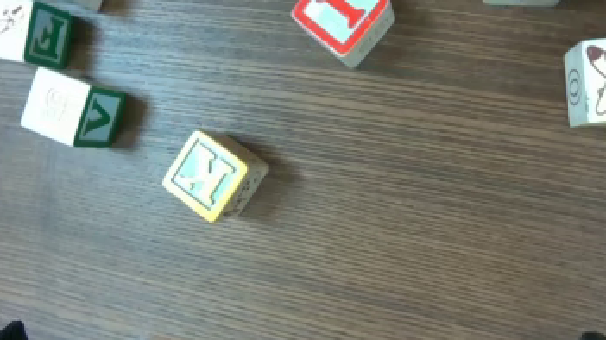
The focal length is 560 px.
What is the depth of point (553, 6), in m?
0.233
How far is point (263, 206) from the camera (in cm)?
26.3
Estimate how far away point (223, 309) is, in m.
0.267
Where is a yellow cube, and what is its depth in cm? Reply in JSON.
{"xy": [214, 173], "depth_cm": 23.7}
